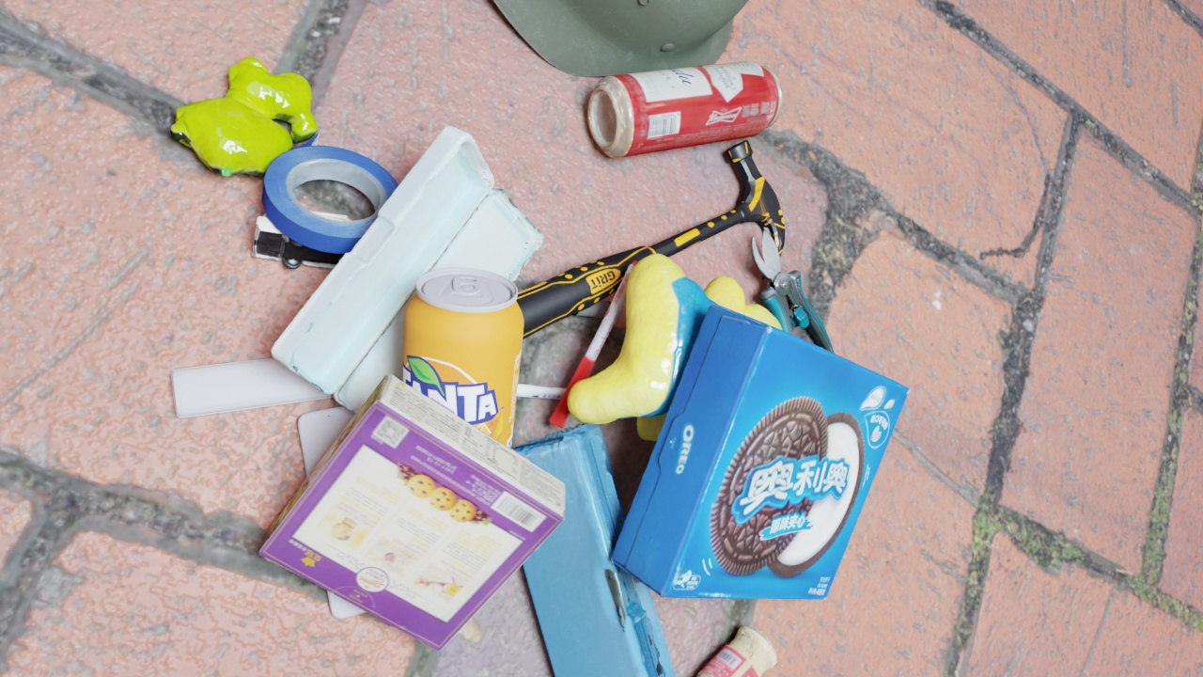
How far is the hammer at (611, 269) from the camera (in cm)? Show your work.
Edges: (518, 293), (779, 203)
Physical size across the view ≈ 23.0 cm
Size in the image = √((779 − 518)² + (293 − 203)²) = 276 px
Focal length ≈ 860 px
Depth = focal length × physical size / size in the image = 860 × 23.0 / 276 = 71.7 cm
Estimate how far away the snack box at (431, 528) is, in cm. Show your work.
Edges: (321, 458), (509, 577)
Physical size across the view ≈ 14.7 cm
Size in the image = √((509 − 321)² + (577 − 458)²) = 222 px
Depth = focal length × physical size / size in the image = 860 × 14.7 / 222 = 56.9 cm
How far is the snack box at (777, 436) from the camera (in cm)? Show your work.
Edges: (787, 332), (681, 598)
Physical size across the view ≈ 21.9 cm
Size in the image = √((787 − 681)² + (598 − 332)²) = 286 px
Depth = focal length × physical size / size in the image = 860 × 21.9 / 286 = 65.9 cm
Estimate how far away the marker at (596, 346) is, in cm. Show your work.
Edges: (634, 266), (554, 426)
Physical size across the view ≈ 13.9 cm
Size in the image = √((634 − 554)² + (426 − 266)²) = 179 px
Depth = focal length × physical size / size in the image = 860 × 13.9 / 179 = 66.8 cm
